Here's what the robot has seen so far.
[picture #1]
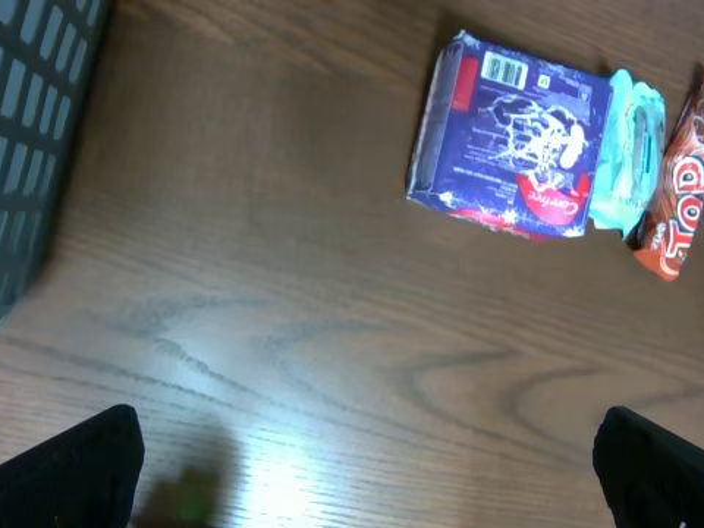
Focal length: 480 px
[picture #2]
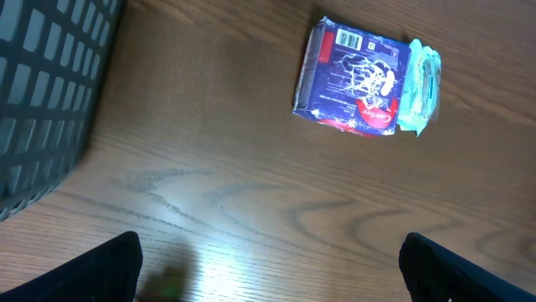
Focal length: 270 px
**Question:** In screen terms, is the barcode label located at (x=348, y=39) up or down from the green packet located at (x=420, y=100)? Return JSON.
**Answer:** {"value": "up"}

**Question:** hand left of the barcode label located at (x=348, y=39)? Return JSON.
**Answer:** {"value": true}

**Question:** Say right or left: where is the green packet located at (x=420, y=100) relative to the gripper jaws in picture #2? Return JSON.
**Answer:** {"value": "right"}

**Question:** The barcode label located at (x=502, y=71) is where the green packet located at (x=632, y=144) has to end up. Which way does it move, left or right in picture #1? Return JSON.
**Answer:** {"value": "left"}

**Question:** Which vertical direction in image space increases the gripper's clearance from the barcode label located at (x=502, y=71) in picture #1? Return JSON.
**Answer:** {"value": "down"}

